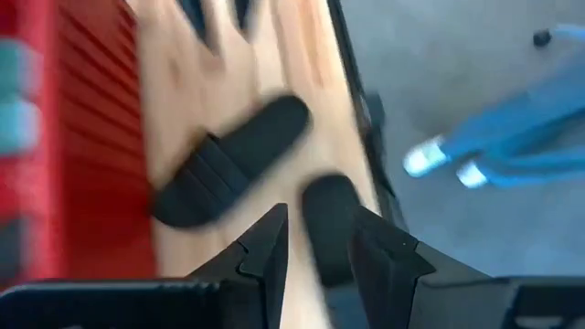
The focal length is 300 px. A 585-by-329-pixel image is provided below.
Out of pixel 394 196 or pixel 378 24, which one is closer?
pixel 394 196

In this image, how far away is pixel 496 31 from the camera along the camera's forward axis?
155.6 centimetres

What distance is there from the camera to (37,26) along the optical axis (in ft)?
0.873

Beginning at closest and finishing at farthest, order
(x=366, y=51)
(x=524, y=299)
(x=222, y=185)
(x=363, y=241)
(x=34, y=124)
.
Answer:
(x=524, y=299) < (x=363, y=241) < (x=34, y=124) < (x=222, y=185) < (x=366, y=51)

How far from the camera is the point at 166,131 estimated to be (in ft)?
1.508

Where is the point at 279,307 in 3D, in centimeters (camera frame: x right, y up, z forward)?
(-0.4, -3.9, 8.3)

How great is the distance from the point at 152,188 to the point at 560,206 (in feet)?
5.553

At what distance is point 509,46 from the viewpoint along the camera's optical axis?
1538 mm

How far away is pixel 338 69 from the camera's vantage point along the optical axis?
476mm

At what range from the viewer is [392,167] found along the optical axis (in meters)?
1.402

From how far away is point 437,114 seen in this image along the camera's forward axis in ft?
4.783

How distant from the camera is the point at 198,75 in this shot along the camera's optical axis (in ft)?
1.552

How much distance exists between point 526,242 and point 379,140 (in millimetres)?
1319

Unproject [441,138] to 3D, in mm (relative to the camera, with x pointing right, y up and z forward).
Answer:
(689, 134, 1376)

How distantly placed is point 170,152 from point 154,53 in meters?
0.173

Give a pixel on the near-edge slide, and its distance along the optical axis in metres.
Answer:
(330, 219), 0.404 metres

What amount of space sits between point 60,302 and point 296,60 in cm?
48.3

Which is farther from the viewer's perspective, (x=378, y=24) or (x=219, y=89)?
(x=378, y=24)
